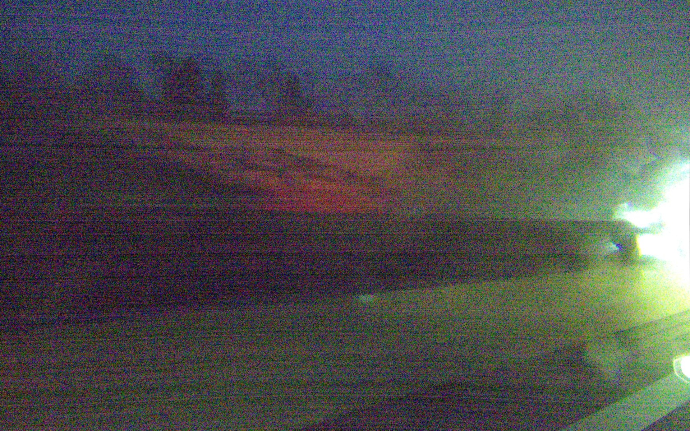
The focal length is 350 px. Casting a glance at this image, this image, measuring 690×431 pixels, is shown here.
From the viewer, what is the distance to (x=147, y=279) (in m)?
2.80

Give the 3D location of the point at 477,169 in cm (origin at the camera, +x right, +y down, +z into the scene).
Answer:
(1294, -464, 3536)

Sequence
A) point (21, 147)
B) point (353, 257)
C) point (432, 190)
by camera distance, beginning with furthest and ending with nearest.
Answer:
point (432, 190), point (21, 147), point (353, 257)

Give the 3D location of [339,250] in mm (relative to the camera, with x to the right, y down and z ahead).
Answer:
(-113, 423, 4734)

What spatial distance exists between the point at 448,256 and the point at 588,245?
3.40m

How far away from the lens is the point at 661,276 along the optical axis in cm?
632

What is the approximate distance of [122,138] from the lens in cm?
2733

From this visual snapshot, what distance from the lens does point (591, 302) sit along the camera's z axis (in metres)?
5.03

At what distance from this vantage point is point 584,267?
4992 millimetres

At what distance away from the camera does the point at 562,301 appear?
4658 mm

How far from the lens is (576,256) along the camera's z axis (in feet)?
18.6

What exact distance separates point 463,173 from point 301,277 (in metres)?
33.4

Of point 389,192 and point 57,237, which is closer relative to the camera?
point 57,237

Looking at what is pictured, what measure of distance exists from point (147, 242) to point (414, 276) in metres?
3.13

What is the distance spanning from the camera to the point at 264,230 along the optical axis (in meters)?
4.24

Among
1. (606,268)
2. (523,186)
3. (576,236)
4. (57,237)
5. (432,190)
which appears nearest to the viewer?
(57,237)

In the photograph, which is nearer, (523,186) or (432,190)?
(432,190)

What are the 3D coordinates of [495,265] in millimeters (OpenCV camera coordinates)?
(1954, 600, 4668)

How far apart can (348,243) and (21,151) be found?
2633 cm

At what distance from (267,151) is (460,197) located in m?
18.8

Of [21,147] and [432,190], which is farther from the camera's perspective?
[432,190]

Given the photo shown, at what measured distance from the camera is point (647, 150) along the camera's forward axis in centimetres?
3136

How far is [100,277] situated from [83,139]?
2776cm
